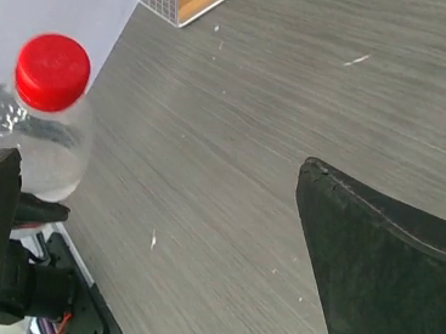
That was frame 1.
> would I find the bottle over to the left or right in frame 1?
Left.
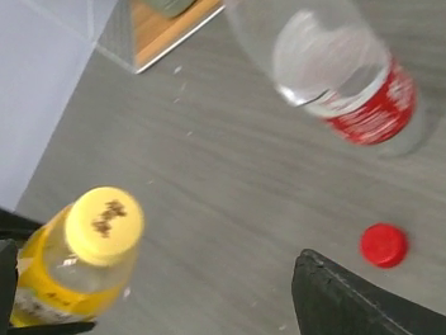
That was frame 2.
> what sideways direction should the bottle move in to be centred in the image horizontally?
Left.
